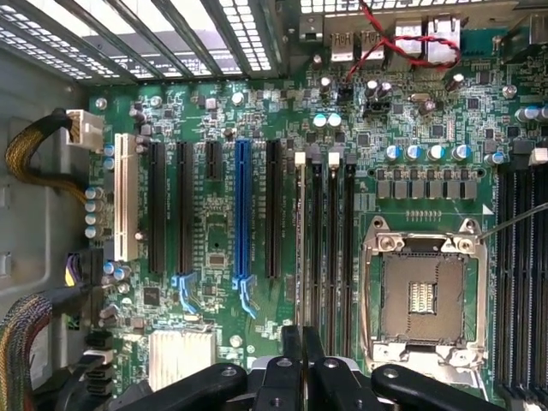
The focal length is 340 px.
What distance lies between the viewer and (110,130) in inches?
9.50

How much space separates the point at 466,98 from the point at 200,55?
165 mm

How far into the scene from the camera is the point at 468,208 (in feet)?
0.69

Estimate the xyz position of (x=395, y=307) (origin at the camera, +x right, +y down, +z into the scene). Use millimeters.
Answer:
(79, 63, 216)

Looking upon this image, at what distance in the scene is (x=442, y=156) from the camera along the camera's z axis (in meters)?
0.20

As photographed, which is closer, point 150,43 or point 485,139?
point 150,43

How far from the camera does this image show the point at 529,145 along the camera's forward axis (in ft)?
0.66

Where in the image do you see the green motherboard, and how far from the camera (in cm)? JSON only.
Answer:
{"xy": [213, 231], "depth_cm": 23.4}

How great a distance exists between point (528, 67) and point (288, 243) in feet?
0.61

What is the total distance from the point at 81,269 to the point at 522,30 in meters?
0.30

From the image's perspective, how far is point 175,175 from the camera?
0.772ft

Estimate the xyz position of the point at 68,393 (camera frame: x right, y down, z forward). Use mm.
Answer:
(-128, 115, 207)

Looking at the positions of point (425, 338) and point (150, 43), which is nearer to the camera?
point (150, 43)

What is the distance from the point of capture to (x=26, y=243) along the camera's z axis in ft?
0.67

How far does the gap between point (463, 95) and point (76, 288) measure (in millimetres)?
258

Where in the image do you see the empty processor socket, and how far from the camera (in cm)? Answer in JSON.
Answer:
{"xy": [425, 291], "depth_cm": 21.4}

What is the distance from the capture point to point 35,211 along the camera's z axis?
20.8 centimetres

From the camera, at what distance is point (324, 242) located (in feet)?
0.72

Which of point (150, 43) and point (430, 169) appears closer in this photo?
point (150, 43)
